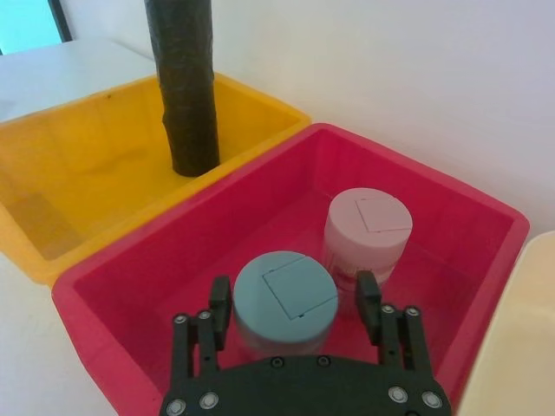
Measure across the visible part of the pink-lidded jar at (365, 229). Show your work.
Actual span ≈ 7.1 cm
Endpoints: (339, 295), (381, 191)
Span in pixels = √((381 - 339)² + (295 - 191)²) = 112 px
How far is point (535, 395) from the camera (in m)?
0.20
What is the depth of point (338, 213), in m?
0.20
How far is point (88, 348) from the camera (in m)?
0.15
